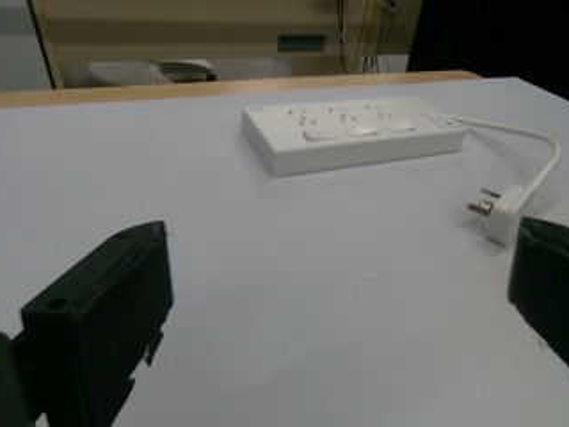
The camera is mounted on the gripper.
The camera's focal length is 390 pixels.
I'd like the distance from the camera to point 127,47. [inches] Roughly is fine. About 53 inches.
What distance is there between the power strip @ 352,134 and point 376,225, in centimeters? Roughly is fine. About 10 centimeters.
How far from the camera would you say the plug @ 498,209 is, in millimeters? About 265 millimeters.
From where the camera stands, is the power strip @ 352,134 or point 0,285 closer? Point 0,285.
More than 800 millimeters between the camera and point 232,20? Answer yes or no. Yes.
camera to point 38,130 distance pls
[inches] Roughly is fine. About 14 inches.
